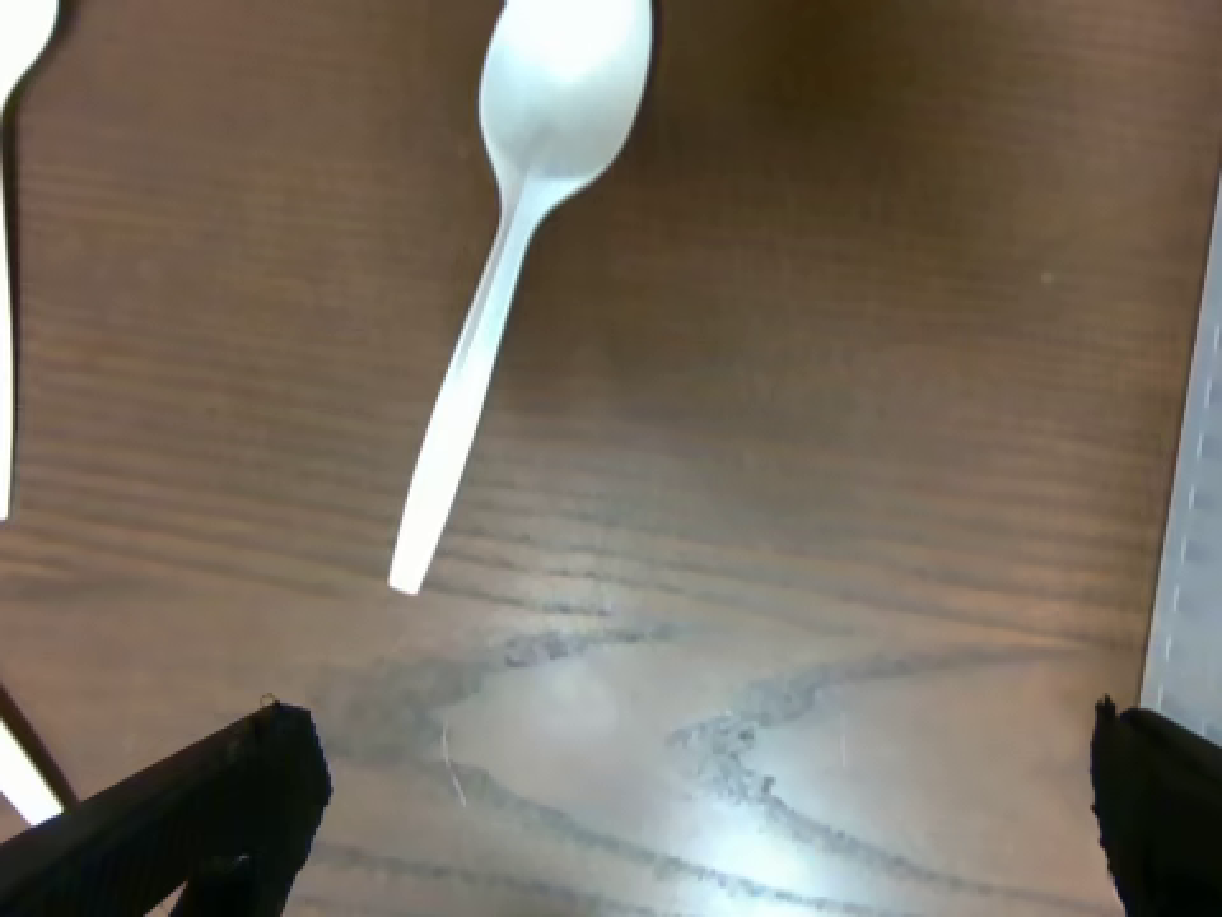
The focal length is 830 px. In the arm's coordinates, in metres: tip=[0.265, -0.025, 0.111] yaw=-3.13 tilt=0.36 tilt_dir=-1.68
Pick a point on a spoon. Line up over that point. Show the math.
Spoon: pixel (566, 67)
Where the gripper would land: (673, 540)
Gap right in the image: about -0.028 m
Gap up in the image: about 0.116 m
Image right, in the arm's axes = (cos(yaw), sin(yaw)) = (cos(-3.13), sin(-3.13)) = (-1.000, -0.012)
Image up, in the arm's axes = (-sin(yaw), cos(yaw)) = (0.012, -1.000)
Move = gap right * image right + gap up * image up = -0.028 * (-1.000, -0.012) + 0.116 * (0.012, -1.000) = (0.029, -0.116) m
Target = tip + move = (0.265, -0.025) + (0.029, -0.116) = (0.294, -0.141) m
Distance to move = sqrt(0.029^2 + (-0.116)^2) = 0.120 m
Lined up before the move (within 0.02 m)? 0.120 >= 0.02, so no
